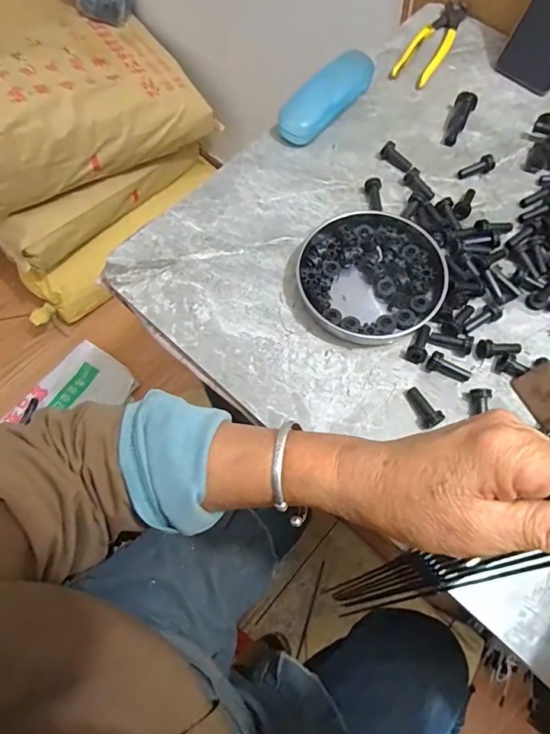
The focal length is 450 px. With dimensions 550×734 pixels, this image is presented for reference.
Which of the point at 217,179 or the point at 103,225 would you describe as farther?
the point at 103,225

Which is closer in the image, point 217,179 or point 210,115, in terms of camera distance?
point 217,179

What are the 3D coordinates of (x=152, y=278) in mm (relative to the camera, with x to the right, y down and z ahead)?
(-125, -91, 465)

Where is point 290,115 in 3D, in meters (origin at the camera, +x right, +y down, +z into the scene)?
(0.018, -0.286, 0.518)

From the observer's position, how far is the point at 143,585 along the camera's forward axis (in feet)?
1.71

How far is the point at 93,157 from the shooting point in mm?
1038

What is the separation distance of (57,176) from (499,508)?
1118 mm

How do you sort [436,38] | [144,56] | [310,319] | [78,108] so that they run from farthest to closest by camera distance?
[144,56] > [78,108] > [436,38] > [310,319]

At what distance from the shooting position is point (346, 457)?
238 millimetres

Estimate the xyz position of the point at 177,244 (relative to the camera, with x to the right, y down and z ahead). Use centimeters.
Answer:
(-10.4, -12.9, 48.1)

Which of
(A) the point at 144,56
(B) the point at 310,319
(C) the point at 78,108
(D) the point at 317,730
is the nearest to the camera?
(B) the point at 310,319

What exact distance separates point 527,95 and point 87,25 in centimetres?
103.6

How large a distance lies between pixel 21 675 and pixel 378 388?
32.1 cm

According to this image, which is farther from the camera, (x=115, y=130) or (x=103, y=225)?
(x=103, y=225)

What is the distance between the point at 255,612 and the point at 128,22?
1494 mm

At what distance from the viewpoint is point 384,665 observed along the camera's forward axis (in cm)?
55.0

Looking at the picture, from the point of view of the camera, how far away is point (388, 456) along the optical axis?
0.739 feet

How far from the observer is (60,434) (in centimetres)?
28.7

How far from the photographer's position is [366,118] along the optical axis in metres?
0.55

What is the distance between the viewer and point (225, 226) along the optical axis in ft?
1.61

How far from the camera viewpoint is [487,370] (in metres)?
0.42

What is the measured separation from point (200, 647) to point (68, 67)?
1.14 m

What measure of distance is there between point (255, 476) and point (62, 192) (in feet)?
3.44
